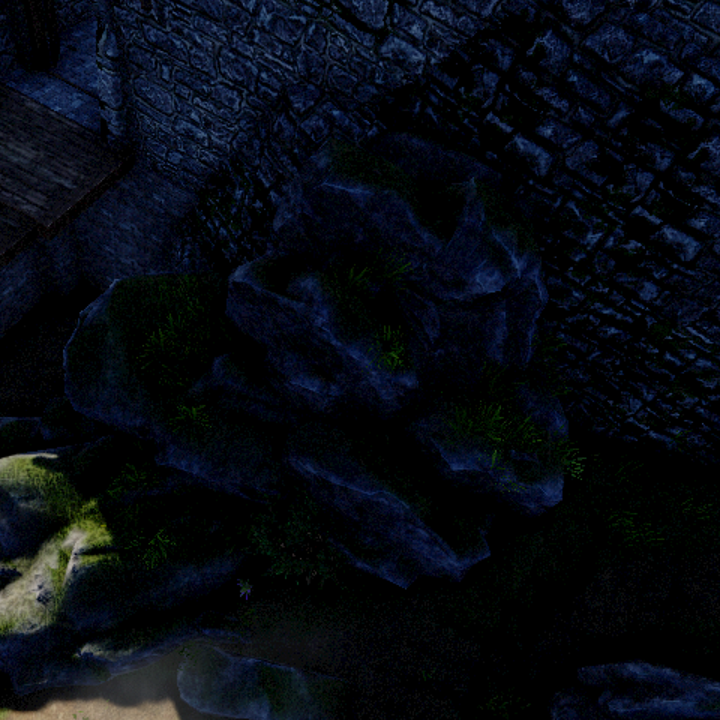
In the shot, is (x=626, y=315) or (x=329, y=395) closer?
(x=329, y=395)

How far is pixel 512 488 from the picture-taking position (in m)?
8.67

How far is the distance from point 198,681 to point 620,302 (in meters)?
11.5

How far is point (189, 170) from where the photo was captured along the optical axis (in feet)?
35.9

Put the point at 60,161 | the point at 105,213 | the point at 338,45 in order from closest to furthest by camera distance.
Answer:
the point at 338,45
the point at 60,161
the point at 105,213

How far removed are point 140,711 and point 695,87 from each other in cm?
1525

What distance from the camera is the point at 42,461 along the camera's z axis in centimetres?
988

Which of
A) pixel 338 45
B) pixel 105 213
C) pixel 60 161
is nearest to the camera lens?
pixel 338 45

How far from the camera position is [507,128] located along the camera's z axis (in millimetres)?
7904

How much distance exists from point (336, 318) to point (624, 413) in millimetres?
7424

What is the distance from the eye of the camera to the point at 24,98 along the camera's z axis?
1050 centimetres

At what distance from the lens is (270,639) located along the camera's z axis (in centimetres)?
1067

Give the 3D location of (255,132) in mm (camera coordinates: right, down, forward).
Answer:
(-2188, -4758, 9702)

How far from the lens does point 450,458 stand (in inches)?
356

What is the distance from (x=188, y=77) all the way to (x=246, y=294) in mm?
4613

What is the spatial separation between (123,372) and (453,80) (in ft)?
27.3

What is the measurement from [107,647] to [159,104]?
11442mm

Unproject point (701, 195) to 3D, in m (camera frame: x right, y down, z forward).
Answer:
(5.40, -2.64, 7.77)

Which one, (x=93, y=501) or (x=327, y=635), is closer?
(x=93, y=501)

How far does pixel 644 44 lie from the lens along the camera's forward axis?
6.73 metres

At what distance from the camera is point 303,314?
26.0 feet

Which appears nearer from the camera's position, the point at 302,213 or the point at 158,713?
the point at 302,213

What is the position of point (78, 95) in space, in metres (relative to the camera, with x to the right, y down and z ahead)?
(-6.89, -6.50, 11.15)
